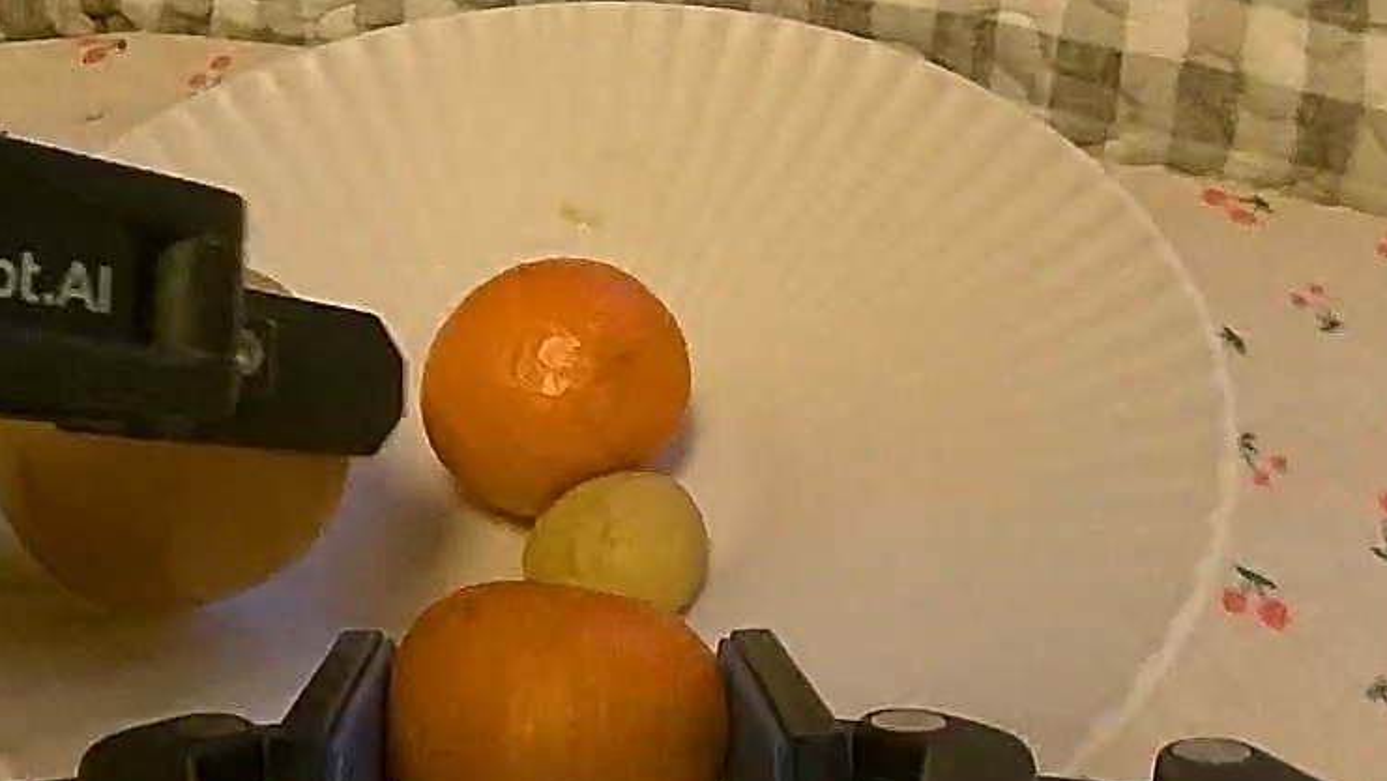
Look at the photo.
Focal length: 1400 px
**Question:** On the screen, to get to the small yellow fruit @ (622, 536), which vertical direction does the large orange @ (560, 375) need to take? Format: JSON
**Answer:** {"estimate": "down"}

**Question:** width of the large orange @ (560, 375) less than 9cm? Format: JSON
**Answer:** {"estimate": true}

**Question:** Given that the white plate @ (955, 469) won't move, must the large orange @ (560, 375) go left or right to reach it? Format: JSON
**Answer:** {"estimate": "right"}

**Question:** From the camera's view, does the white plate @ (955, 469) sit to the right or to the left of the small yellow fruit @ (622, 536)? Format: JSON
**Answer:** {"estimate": "right"}

